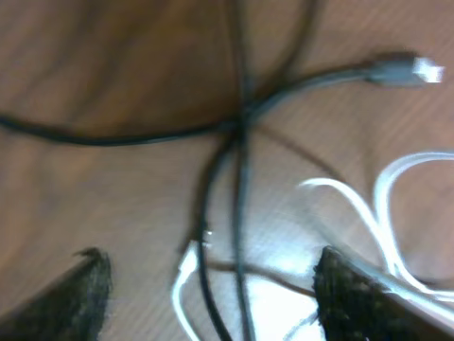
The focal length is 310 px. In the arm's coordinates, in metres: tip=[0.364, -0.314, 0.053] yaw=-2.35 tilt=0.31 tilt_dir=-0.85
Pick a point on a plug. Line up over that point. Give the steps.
Plug: at (402, 69)
Going straight down, the gripper lands at: (203, 224)
Gap right in the image: about 0.094 m
Gap up in the image: about 0.076 m
Image right, in the arm's axes = (cos(yaw), sin(yaw)) = (cos(-2.35), sin(-2.35)) = (-0.703, -0.711)
Image up, in the arm's axes = (-sin(yaw), cos(yaw)) = (0.711, -0.703)
Move = gap right * image right + gap up * image up = 0.094 * (-0.703, -0.711) + 0.076 * (0.711, -0.703) = (-0.012, -0.120) m
Goal = tip + move = (0.364, -0.314) + (-0.012, -0.120) = (0.352, -0.434) m
Length of the move = sqrt((-0.012)^2 + (-0.120)^2) = 0.121 m
Lined up already (within 0.02 m)? 0.121 >= 0.02, so no
